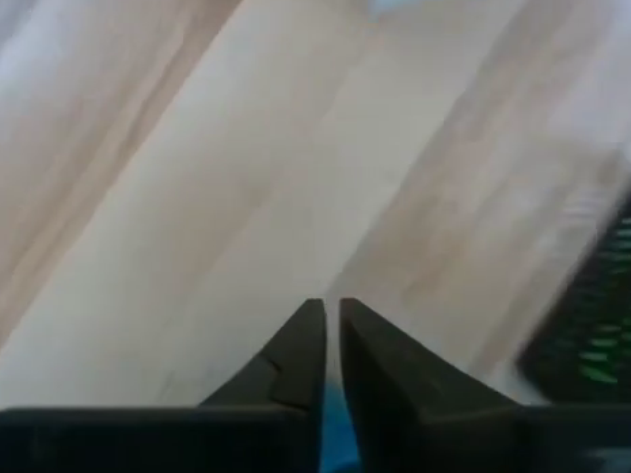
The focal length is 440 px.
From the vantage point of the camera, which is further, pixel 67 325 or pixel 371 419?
pixel 67 325

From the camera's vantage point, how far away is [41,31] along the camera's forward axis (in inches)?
4.66

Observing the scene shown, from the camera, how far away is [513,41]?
0.588 ft

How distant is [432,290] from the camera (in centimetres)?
19.4

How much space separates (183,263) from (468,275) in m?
0.125

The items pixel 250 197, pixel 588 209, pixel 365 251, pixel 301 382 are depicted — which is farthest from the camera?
pixel 588 209

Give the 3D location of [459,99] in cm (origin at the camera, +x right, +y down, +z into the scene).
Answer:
(5.7, -5.4, 17.6)

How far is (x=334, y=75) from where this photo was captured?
0.506ft

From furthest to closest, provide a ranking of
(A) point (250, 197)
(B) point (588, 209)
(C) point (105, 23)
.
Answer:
(B) point (588, 209) → (A) point (250, 197) → (C) point (105, 23)

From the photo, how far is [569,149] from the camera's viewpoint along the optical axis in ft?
0.673

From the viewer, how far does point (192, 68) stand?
13.6 cm

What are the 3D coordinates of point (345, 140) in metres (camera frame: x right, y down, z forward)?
(0.011, -0.035, 0.161)

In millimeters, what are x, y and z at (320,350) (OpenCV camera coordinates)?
(1, 20, 76)

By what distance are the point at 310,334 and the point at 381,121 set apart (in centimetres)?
10.6

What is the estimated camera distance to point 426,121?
0.173 metres

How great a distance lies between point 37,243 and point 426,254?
0.144m

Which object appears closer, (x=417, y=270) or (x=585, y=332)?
(x=417, y=270)

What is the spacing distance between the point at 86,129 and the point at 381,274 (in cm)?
12.0

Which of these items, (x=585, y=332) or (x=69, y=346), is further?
(x=585, y=332)

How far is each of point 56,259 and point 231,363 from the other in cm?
7.2

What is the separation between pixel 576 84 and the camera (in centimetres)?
19.8

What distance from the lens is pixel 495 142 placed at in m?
0.188

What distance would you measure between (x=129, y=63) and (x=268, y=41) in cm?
4.4
